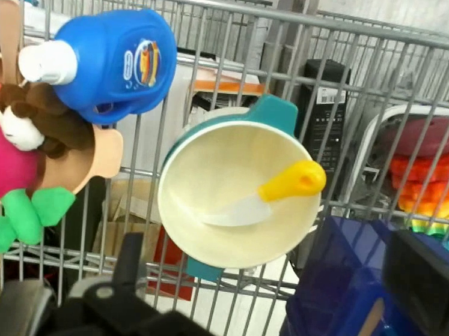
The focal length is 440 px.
Would it be false to say the blue bottle near (x=107, y=60) is to the right of the brown toy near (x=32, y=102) from the camera's view?
No.
If the blue bottle near (x=107, y=60) were nudged slightly leftward in the image, would it get farther sideways from the brown toy?
No.
